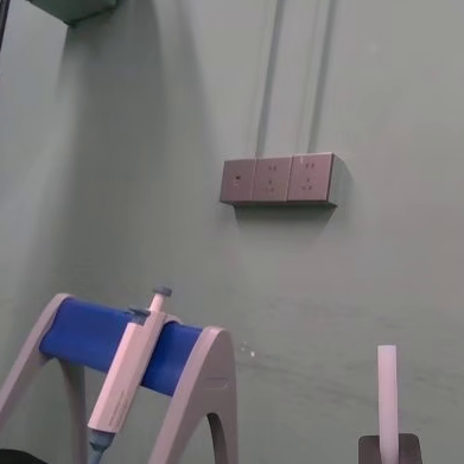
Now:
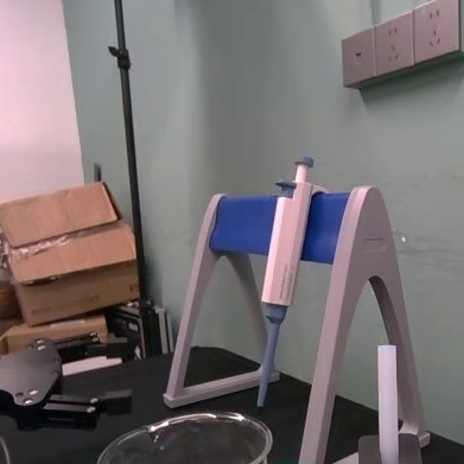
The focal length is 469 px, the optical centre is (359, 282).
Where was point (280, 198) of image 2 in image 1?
[130, 323]
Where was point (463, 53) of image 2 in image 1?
[329, 203]
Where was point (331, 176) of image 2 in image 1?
[193, 283]
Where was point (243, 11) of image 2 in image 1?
[133, 103]
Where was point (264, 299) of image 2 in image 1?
[90, 424]
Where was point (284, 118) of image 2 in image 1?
[154, 212]
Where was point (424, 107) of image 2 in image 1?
[290, 238]
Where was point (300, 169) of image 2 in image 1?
[157, 297]
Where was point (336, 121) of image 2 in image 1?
[206, 229]
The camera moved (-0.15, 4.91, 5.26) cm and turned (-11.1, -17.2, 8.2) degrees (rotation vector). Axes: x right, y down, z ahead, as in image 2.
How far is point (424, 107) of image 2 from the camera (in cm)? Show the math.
In image 1: (290, 238)
Lens distortion: small
Corrected for the turn = (290, 238) rotated by (11.1, 17.2, -8.2) degrees = (419, 144)
Disparity in y = 144 − 107 = 37 px
Pixels from centre = 144 − 282 = -138 px
Depth = (focal length × move down − pixels from centre × move ahead) ÷ disparity = (469 × 4.91 − (-138) × 5.26) ÷ 37 = (2302.79 − (-725.88)) ÷ 37 = 3028.67 ÷ 37 = 81.9 cm
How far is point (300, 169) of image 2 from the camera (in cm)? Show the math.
In image 1: (157, 297)
Lens distortion: small
Corrected for the turn = (157, 297) rotated by (11.1, 17.2, -8.2) degrees = (305, 225)
Disparity in y = 225 − 169 = 56 px
Pixels from centre = 225 − 282 = -57 px
Depth = (focal length × move down − pixels from centre × move ahead) ÷ disparity = (469 × 4.91 − (-57) × 5.26) ÷ 56 = (2302.79 − (-299.82)) ÷ 56 = 2602.61 ÷ 56 = 46.5 cm
